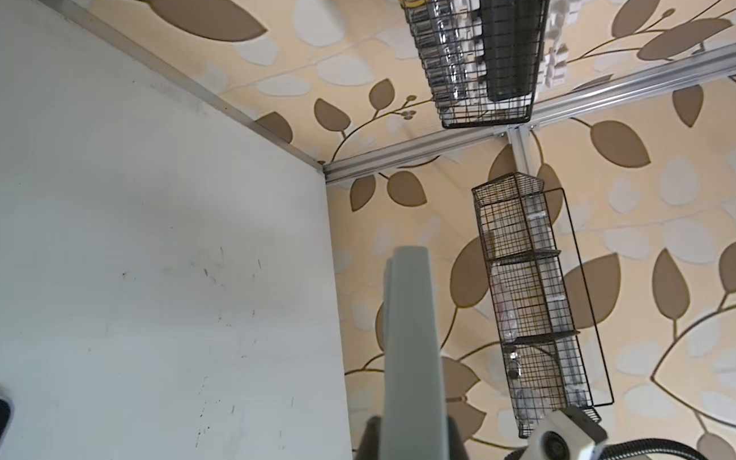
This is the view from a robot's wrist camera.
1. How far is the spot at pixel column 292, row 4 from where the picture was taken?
It's 17.4 inches away.
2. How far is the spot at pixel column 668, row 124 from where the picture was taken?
It's 24.7 inches away.
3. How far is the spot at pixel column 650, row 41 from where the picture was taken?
It's 21.6 inches away.
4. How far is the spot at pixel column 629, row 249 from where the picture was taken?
It's 24.5 inches away.
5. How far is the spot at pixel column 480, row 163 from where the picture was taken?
It's 29.9 inches away.
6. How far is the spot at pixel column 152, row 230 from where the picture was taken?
It's 16.7 inches away.
